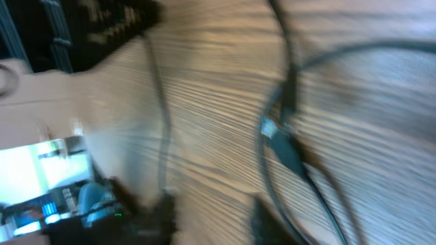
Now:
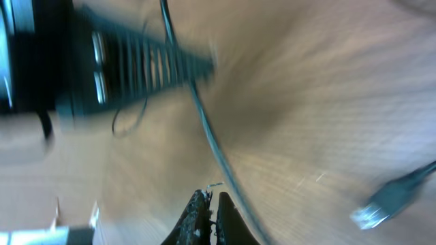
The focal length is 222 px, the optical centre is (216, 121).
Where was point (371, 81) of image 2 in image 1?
out of view
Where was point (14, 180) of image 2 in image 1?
out of view
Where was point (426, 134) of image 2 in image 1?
out of view
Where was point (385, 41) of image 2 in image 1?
out of view
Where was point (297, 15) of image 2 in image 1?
out of view
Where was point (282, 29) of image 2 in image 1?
out of view
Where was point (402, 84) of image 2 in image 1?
out of view
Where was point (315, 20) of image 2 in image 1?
out of view
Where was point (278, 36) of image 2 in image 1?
out of view
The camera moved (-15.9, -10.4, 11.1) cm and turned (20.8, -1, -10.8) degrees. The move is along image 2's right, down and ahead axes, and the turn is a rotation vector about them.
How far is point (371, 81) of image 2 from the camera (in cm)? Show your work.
Same point in image 1: out of view, so can't triangulate
Estimated depth ≈ 17.1 cm
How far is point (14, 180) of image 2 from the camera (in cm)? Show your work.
Same point in image 1: out of view, so can't triangulate
Estimated depth ≈ 59.3 cm
